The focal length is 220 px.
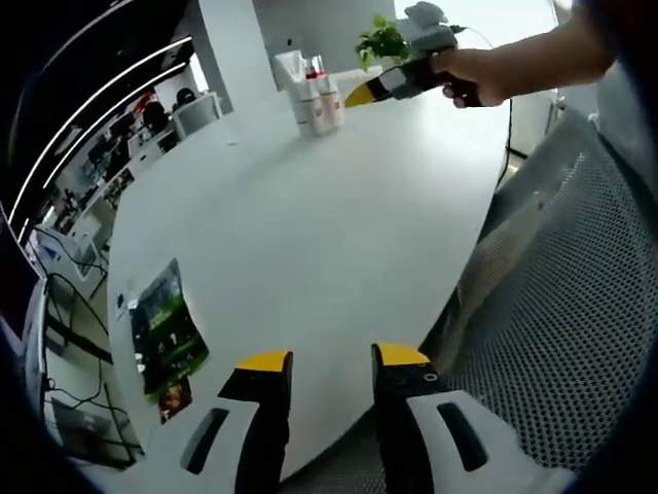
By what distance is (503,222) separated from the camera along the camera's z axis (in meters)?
0.19

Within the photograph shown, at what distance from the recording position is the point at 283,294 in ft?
0.62

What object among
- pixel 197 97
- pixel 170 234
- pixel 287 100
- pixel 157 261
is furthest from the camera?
pixel 197 97

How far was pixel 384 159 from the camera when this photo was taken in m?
0.30

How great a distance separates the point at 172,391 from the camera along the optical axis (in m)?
0.13

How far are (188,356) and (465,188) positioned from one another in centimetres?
36.7

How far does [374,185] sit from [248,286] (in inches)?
7.40

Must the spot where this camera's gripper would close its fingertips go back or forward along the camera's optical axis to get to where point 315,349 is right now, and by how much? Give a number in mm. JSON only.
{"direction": "forward", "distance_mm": 30}

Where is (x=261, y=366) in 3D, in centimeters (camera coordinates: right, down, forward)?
(-3.2, 5.4, 8.4)

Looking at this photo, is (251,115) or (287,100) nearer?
(251,115)

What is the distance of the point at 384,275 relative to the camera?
185 mm

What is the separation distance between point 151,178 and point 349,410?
0.86 meters

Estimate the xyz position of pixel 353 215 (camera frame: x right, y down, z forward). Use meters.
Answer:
(0.022, -0.034, 0.236)

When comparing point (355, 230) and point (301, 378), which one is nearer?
point (301, 378)

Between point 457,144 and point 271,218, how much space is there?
33.2 centimetres

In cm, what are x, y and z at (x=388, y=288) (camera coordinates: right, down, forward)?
(4.6, 3.5, 17.6)

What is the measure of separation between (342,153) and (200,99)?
1.89m

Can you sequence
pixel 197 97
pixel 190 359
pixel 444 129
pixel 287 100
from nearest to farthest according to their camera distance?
pixel 190 359 → pixel 444 129 → pixel 287 100 → pixel 197 97

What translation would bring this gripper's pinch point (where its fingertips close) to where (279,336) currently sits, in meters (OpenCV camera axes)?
(-0.042, 0.023, 0.041)

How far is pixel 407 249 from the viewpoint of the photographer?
0.645ft

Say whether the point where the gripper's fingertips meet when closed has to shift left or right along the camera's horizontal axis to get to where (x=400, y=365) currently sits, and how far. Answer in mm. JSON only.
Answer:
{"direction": "right", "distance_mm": 28}

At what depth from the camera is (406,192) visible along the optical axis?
0.805 ft

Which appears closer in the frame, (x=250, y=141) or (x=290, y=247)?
(x=290, y=247)

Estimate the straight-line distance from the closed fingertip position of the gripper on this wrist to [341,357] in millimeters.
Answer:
40

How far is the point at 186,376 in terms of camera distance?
145 mm

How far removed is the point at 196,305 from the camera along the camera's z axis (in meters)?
0.20

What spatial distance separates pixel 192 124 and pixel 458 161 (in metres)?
2.07
